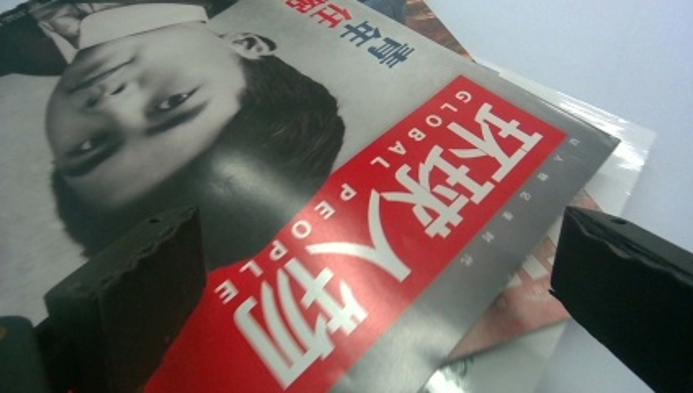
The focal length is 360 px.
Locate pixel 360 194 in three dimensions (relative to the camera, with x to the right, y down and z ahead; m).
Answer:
(0.005, -0.001, 0.122)

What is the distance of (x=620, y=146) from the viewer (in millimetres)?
150

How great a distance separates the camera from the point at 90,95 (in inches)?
6.03

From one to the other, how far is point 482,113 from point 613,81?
0.12 meters

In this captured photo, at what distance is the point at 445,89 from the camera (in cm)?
14.7

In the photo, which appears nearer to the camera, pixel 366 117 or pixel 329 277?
pixel 329 277

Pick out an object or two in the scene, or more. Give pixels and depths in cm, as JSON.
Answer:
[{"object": "red block", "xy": [391, 238], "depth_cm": 11.3}]

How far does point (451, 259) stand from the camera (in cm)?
10.9

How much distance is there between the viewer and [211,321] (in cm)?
8.6

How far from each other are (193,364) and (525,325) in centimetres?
9.2

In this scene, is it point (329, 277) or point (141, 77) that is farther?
point (141, 77)

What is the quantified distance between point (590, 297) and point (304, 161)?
84 millimetres

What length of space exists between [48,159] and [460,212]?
0.15 meters

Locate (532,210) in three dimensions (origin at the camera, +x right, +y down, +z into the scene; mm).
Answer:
(62, 5, 117)

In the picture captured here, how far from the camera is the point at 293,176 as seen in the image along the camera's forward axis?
111 millimetres

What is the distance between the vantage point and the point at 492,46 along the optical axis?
0.22 meters

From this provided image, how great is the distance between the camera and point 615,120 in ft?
0.52

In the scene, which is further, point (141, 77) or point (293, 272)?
point (141, 77)
